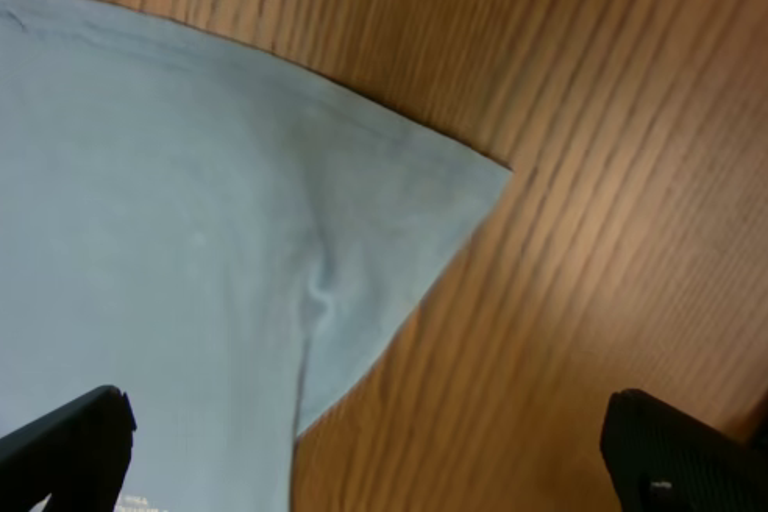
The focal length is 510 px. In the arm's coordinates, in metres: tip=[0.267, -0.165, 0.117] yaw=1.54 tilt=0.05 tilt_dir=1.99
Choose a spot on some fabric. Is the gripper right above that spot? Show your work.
Fabric: pixel (172, 225)
Where the gripper would land: (356, 193)
Offset right in the image: about -0.078 m
Offset up in the image: about -0.014 m
Image right, in the arm's axes = (cos(yaw), sin(yaw)) = (cos(1.54), sin(1.54)) = (0.031, 1.000)
Image up, in the arm's axes = (-sin(yaw), cos(yaw)) = (-1.000, 0.031)
Move = offset right * image right + offset up * image up = -0.078 * (0.031, 1.000) + (-0.014) * (-1.000, 0.031) = (0.012, -0.078) m
Target = tip + move = (0.267, -0.165) + (0.012, -0.078) = (0.279, -0.243) m
Length of the move = sqrt(0.012^2 + (-0.078)^2) = 0.079 m
Lined up (within 0.02 m)? 0.079 >= 0.02, so no
